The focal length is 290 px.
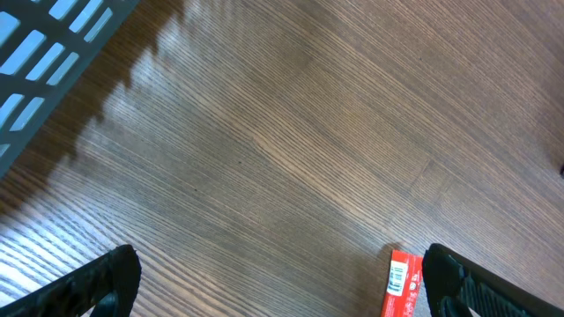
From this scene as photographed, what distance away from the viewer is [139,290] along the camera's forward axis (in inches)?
9.85

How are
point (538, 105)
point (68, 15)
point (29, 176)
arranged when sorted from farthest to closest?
1. point (538, 105)
2. point (29, 176)
3. point (68, 15)

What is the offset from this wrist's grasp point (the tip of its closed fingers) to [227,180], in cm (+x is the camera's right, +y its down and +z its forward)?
(-4.9, -1.4, 16.5)

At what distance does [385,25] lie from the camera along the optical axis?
28.2cm

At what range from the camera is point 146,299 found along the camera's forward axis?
0.252m

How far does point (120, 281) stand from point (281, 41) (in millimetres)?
234

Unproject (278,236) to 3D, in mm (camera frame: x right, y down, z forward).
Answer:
(-5, 73, 272)

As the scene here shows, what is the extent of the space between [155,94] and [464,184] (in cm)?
32.5

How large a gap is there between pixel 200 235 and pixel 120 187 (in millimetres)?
80

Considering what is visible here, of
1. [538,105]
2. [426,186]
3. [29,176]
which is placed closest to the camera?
[29,176]

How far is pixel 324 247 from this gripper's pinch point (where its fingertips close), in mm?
198

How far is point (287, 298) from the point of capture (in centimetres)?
27.7

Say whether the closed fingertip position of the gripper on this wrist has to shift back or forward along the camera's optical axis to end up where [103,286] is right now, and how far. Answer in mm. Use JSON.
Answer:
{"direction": "back", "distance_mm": 17}

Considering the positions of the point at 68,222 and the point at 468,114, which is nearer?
the point at 68,222

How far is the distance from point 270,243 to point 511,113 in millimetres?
303

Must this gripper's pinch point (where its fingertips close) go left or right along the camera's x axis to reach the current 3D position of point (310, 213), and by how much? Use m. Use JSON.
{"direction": "right", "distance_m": 0.027}

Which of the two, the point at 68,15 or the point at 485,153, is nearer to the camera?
the point at 68,15

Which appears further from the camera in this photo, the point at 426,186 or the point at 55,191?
the point at 426,186

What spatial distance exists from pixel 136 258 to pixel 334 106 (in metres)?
0.223

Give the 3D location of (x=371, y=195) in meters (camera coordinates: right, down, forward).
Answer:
(0.089, 0.036, 0.289)

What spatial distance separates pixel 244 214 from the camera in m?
0.265

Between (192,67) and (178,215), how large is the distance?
0.429 feet

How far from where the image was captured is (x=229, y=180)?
260 mm

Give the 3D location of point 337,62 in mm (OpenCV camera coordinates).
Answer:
(52, -93, 275)

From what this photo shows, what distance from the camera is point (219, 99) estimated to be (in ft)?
0.837

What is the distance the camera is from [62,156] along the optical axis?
23.3 cm

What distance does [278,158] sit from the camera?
0.879 ft
